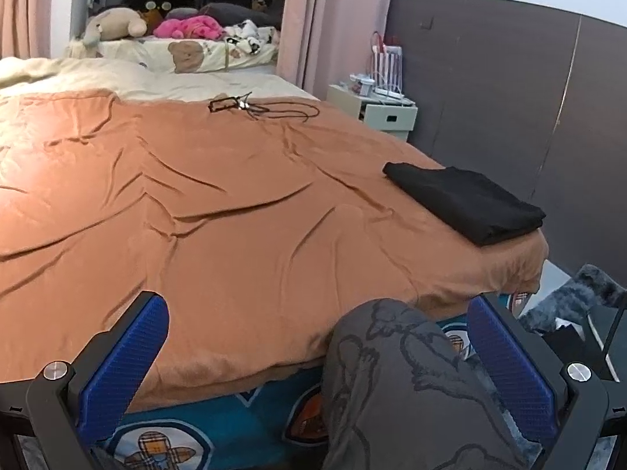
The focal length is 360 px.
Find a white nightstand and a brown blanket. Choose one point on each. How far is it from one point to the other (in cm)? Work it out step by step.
White nightstand: at (385, 114), depth ~ 197.0 cm
Brown blanket: at (64, 206), depth ~ 52.8 cm
Offset in the image plane ~ 96.5 cm
Depth offset = 197.0 - 52.8 = 144.2 cm
Straight-line distance = sqrt(offset in the image plane**2 + depth offset**2) = sqrt(96.5**2 + 144.2**2) = 173.5 cm
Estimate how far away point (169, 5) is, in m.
2.018
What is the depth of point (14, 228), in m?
0.436
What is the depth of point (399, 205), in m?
0.719
